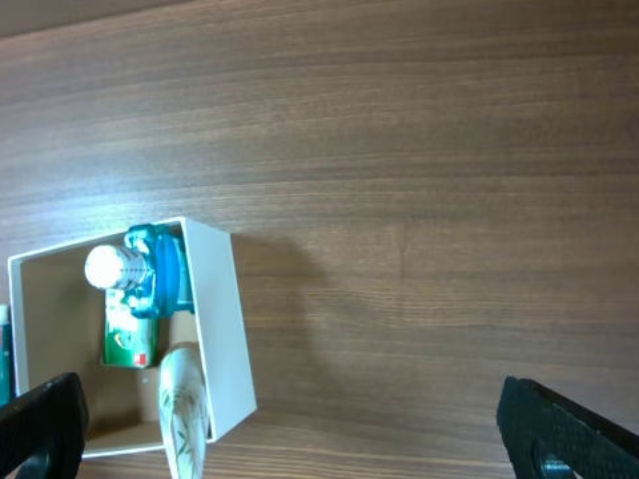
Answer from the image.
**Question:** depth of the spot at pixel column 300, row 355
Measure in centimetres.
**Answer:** 43.3 cm

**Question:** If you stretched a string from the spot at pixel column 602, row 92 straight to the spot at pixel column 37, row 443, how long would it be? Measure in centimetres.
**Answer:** 49.7 cm

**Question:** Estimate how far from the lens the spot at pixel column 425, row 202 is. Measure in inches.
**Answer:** 17.0 in

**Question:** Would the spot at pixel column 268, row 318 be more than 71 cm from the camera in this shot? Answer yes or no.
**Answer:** no

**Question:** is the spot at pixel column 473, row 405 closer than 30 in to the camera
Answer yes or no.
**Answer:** yes

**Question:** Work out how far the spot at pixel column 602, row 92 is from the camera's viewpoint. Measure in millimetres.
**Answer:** 414 mm

